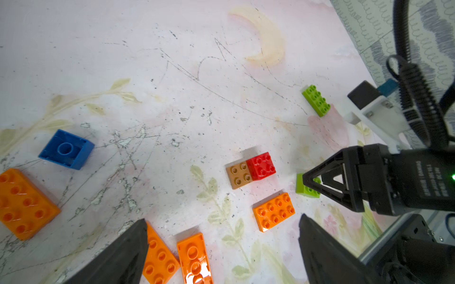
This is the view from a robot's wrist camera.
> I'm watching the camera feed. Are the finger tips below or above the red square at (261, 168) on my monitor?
Below.
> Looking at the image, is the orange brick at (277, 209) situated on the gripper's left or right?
Right.
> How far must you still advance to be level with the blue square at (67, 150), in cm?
9.2 cm.
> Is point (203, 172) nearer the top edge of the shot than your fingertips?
Yes.
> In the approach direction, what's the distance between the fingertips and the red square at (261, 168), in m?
0.125 m.
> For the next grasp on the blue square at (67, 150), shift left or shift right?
Left.
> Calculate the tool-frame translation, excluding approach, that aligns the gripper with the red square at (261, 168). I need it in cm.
Right 5.4 cm, then down 5.2 cm.
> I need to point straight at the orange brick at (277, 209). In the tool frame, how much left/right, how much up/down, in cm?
Right 8.1 cm, then down 11.2 cm.
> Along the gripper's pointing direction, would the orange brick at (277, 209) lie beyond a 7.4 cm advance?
Yes.
